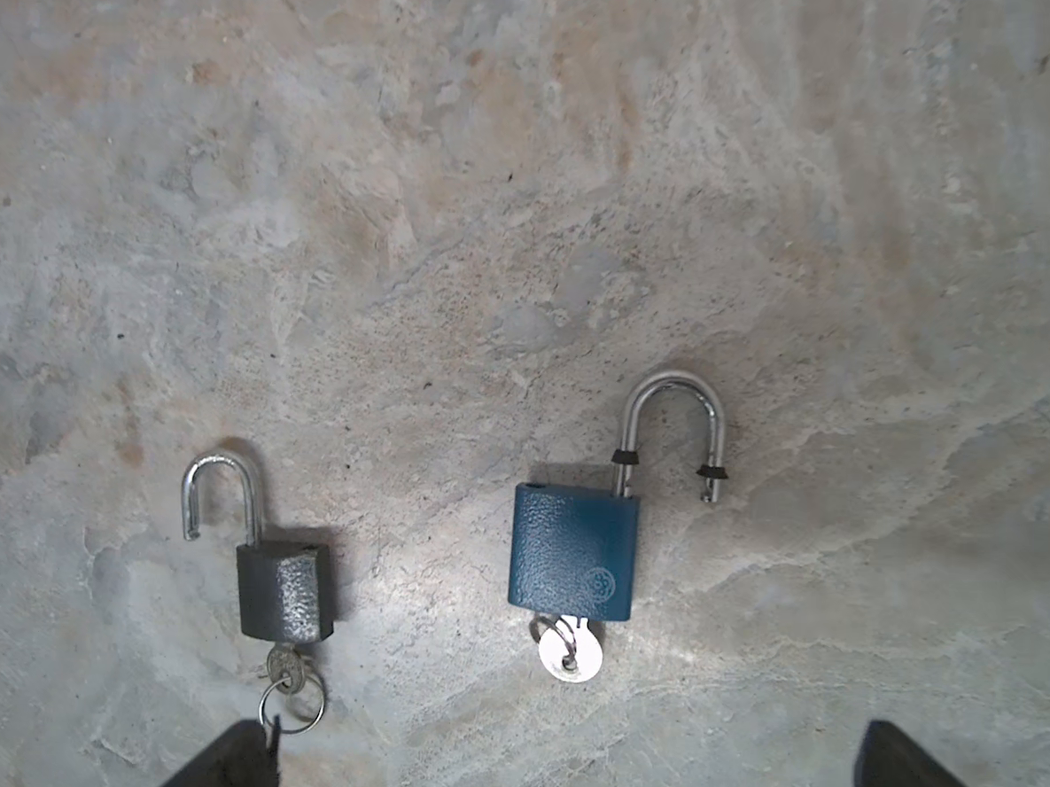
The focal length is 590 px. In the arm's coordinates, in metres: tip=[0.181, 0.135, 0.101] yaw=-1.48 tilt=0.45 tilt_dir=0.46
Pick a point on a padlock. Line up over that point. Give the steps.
Padlock: at (577, 527)
Where the gripper would land: (591, 584)
Offset right in the picture ≈ -0.004 m
Offset up in the picture ≈ 0.015 m
Picture right, in the arm's axes = (cos(yaw), sin(yaw)) = (cos(-1.48), sin(-1.48)) = (0.091, -0.996)
Picture up, in the arm's axes = (-sin(yaw), cos(yaw)) = (0.996, 0.091)
Move = offset right · picture right + offset up · picture up = -0.004 · (0.091, -0.996) + 0.015 · (0.996, 0.091) = (0.015, 0.005) m
Goal = tip + move = (0.181, 0.135) + (0.015, 0.005) = (0.196, 0.140) m
Length of the move = √(0.015² + 0.005²) = 0.016 m
Lined up before the move (within 0.02 m)? 0.016 < 0.02, so yes
